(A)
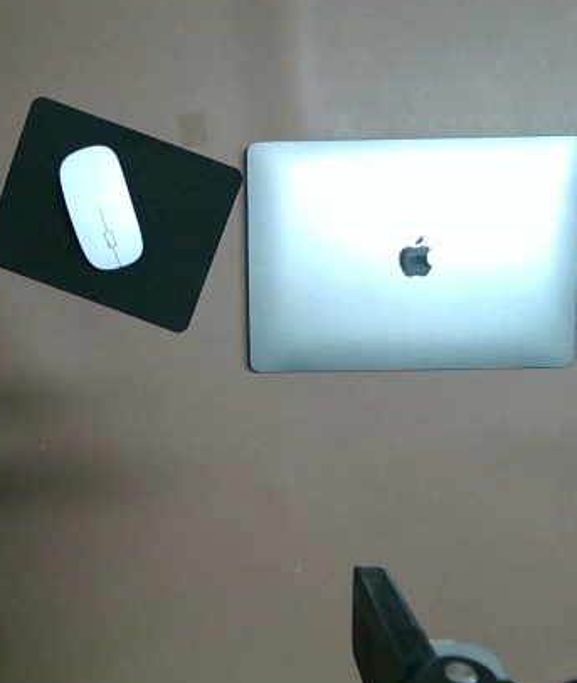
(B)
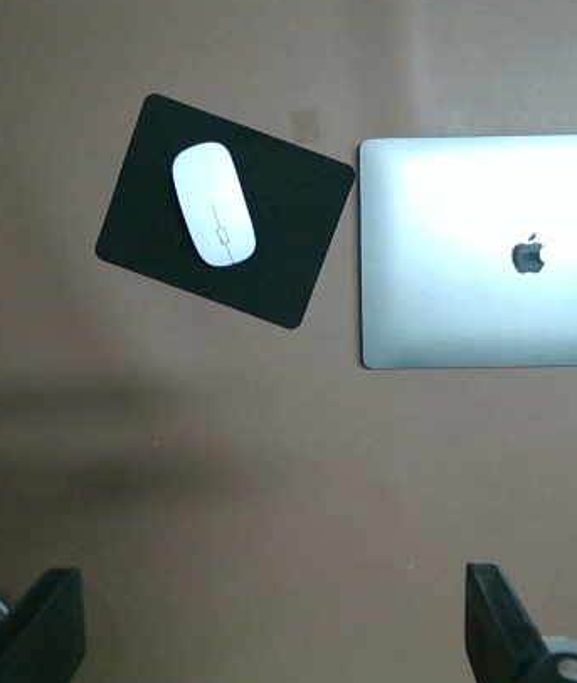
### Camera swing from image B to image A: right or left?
right

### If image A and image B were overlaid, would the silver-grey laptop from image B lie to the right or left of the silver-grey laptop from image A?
right

